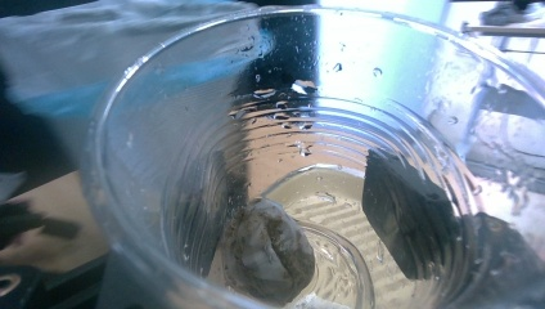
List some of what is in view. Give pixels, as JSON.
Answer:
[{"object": "used tea bag", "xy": [270, 247]}]

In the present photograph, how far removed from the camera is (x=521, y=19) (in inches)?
46.33
